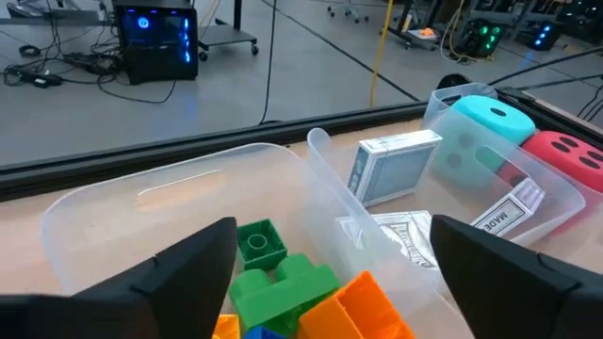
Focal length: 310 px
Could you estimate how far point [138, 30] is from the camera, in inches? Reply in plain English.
From the lens, point [138, 30] is about 76.4 in away.
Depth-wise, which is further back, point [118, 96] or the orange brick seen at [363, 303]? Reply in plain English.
Between point [118, 96] and the orange brick seen at [363, 303], the more distant from the lens is point [118, 96].
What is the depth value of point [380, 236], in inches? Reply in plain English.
The distance between the lens and point [380, 236] is 6.6 in.
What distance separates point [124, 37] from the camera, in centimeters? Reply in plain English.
Point [124, 37] has a depth from the camera of 192.5 cm.
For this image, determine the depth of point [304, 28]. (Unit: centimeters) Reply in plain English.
Point [304, 28] appears at a camera distance of 378.2 cm.
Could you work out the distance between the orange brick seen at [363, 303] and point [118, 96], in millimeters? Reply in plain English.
Measured point to point, the orange brick seen at [363, 303] and point [118, 96] are 2205 mm apart.
